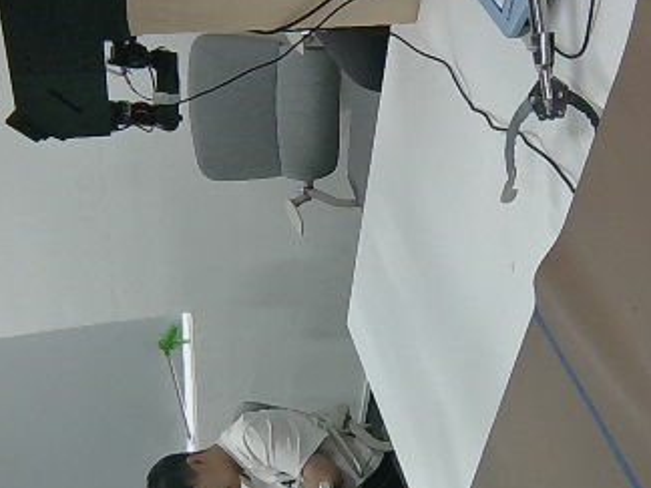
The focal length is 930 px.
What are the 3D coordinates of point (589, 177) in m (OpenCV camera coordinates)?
(0.210, -0.053, 0.728)

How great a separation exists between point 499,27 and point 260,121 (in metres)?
1.774

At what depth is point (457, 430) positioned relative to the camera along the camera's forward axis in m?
1.358

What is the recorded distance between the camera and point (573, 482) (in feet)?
2.664

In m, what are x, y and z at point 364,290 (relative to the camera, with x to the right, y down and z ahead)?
(0.073, 0.086, 1.729)

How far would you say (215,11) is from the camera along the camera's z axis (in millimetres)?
1252

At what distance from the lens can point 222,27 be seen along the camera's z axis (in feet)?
4.158

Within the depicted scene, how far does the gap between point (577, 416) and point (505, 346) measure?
37.0 centimetres

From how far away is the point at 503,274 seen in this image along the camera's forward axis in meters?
1.147

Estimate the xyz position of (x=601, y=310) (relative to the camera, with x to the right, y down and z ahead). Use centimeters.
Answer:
(22.3, 5.3, 73.3)

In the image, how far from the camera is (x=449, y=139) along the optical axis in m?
1.257

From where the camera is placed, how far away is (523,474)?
2.997ft

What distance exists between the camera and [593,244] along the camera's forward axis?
0.735m

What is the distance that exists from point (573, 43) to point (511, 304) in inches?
13.62

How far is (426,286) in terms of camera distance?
141.0 cm
